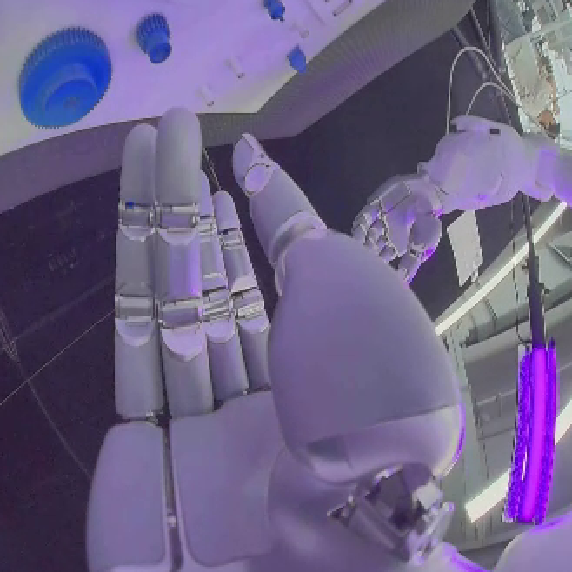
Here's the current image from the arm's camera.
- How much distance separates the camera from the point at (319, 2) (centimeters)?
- Approximately 15.3 centimeters.
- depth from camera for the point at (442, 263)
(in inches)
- Approximately 41.6 inches.
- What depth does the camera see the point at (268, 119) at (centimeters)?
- Approximately 42.6 centimeters.
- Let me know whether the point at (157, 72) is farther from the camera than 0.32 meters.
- Nope.
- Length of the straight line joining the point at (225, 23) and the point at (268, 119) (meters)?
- Approximately 0.307 meters.
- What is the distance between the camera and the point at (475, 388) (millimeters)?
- Approximately 2136 millimeters.
